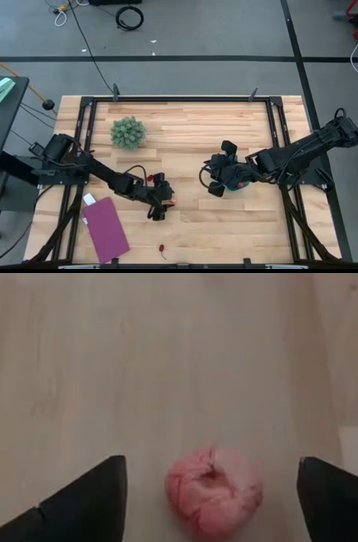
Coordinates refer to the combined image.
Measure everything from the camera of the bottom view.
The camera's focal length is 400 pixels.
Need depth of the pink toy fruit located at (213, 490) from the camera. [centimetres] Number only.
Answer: 10.5
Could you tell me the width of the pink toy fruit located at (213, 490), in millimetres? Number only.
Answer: 24
